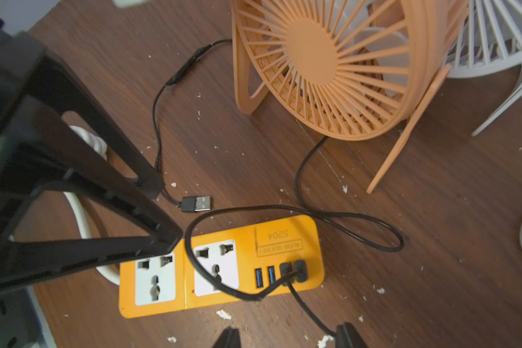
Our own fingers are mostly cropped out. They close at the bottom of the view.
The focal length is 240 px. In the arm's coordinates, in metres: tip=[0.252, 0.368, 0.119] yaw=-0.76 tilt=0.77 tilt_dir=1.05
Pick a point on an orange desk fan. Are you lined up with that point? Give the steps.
Orange desk fan: at (327, 65)
Spot straight below the gripper: (302, 310)
Offset right in the image: about 0.025 m
Offset up in the image: about 0.133 m
Image right, in the arm's axes = (cos(yaw), sin(yaw)) = (cos(-0.76), sin(-0.76)) = (0.725, -0.689)
Image up, in the arm's axes = (-sin(yaw), cos(yaw)) = (0.689, 0.725)
Move = offset right * image right + offset up * image up = 0.025 * (0.725, -0.689) + 0.133 * (0.689, 0.725) = (0.110, 0.079) m
New position = tip + move = (0.252, 0.368) + (0.110, 0.079) = (0.362, 0.447) m
Length of the move = sqrt(0.110^2 + 0.079^2) = 0.135 m
Lined up (within 0.02 m)? 0.135 >= 0.02, so no
